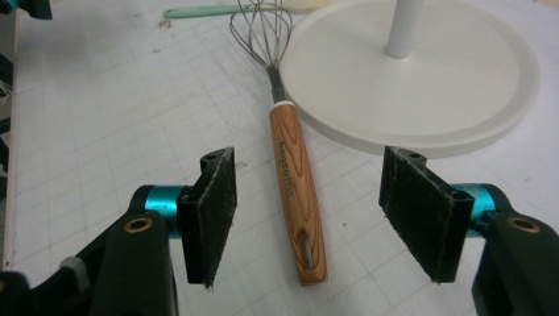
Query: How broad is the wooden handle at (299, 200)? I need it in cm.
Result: 2.1 cm.
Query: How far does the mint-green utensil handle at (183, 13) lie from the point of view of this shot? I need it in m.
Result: 0.340 m.
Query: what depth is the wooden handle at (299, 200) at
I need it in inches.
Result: 6.6 in.
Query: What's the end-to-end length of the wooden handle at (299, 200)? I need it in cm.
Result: 11.8 cm.
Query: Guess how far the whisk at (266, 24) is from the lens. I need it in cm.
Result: 31.6 cm.
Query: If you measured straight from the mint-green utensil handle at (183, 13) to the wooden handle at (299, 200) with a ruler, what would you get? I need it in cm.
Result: 29.0 cm.
